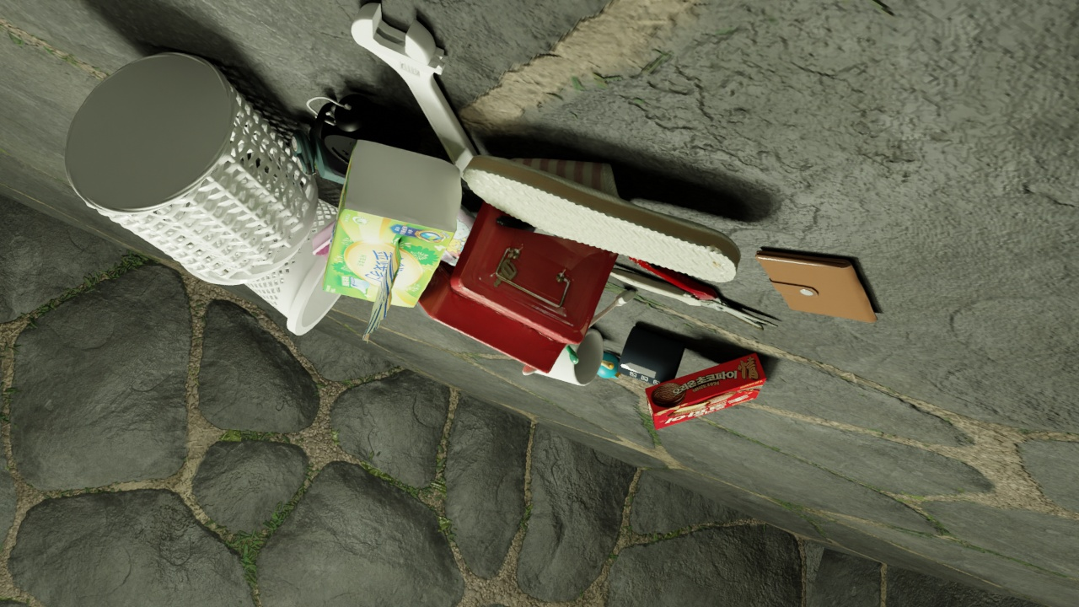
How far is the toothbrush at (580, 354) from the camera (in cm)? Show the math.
Edge pixels: (524, 375), (636, 290)
True size across the line of sight ~ 16.8 cm
Apparent size = sqrt((636 - 524)**2 + (375 - 290)**2) = 141 px
Focal length ~ 770 px
Distance from the camera = focal length * true size / apparent size = 770 * 16.8 / 141 = 91.7 cm
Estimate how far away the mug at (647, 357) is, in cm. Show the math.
Edge pixels: (624, 346), (678, 368)
True size across the line of sight ~ 8.5 cm
Apparent size = sqrt((678 - 624)**2 + (368 - 346)**2) = 58 px
Distance from the camera = focal length * true size / apparent size = 770 * 8.5 / 58 = 112.8 cm
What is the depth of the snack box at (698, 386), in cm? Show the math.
Edge pixels: (650, 409), (764, 372)
True size across the line of sight ~ 16.5 cm
Apparent size = sqrt((764 - 650)**2 + (409 - 372)**2) = 120 px
Distance from the camera = focal length * true size / apparent size = 770 * 16.5 / 120 = 105.9 cm
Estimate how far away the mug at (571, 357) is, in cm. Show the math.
Edge pixels: (539, 374), (596, 329)
True size across the line of sight ~ 11.7 cm
Apparent size = sqrt((596 - 539)**2 + (374 - 329)**2) = 73 px
Distance from the camera = focal length * true size / apparent size = 770 * 11.7 / 73 = 123.4 cm
